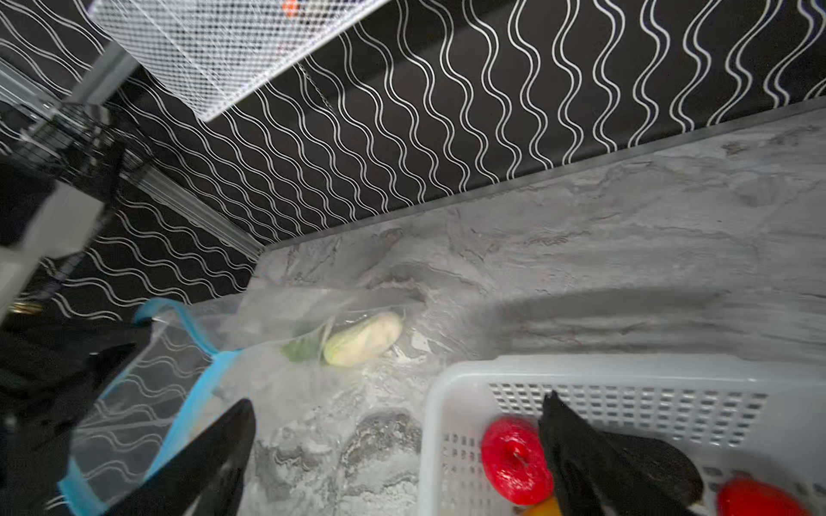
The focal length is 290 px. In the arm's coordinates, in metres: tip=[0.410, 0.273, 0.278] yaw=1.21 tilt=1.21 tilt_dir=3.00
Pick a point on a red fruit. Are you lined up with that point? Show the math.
Red fruit: at (514, 465)
Spot straight below the gripper: (520, 464)
Offset right in the picture ≈ -0.005 m
Offset up in the picture ≈ 0.000 m
Picture right, in the arm's axes = (cos(yaw), sin(yaw)) = (cos(1.21), sin(1.21)) = (0.353, 0.936)
Picture up, in the arm's axes = (-sin(yaw), cos(yaw)) = (-0.936, 0.353)
Move = offset right * picture right + offset up * picture up = -0.005 * (0.353, 0.936) + 0.000 * (-0.936, 0.353) = (-0.002, -0.005) m
Target = tip + move = (0.410, 0.273) + (-0.002, -0.005) = (0.408, 0.268) m
Distance to move = sqrt((-0.002)^2 + (-0.005)^2) = 0.005 m
Lined up (within 0.02 m)? 0.005 < 0.02, so yes
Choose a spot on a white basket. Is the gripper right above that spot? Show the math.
White basket: at (741, 413)
Spot straight below the gripper: (520, 464)
Offset right in the picture ≈ 0.145 m
Offset up in the picture ≈ 0.019 m
Picture right, in the arm's axes = (cos(yaw), sin(yaw)) = (cos(1.21), sin(1.21)) = (0.353, 0.936)
Picture up, in the arm's axes = (-sin(yaw), cos(yaw)) = (-0.936, 0.353)
Move = offset right * picture right + offset up * picture up = 0.145 * (0.353, 0.936) + 0.019 * (-0.936, 0.353) = (0.033, 0.142) m
Target = tip + move = (0.410, 0.273) + (0.033, 0.142) = (0.443, 0.415) m
Distance to move = sqrt(0.033^2 + 0.142^2) = 0.146 m
Lined up (within 0.02 m)? 0.146 >= 0.02, so no
